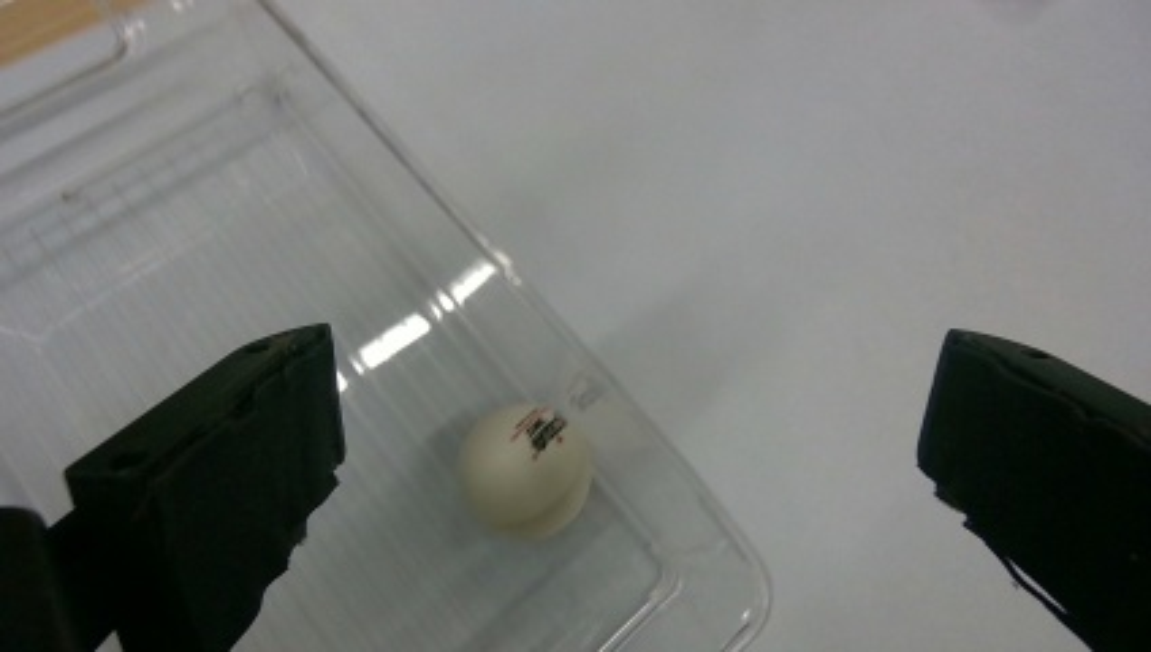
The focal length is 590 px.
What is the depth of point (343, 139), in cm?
23.5
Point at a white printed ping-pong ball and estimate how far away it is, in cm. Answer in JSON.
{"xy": [525, 455], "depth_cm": 16.1}
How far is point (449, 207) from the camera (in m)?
0.230
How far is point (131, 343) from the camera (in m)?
0.204
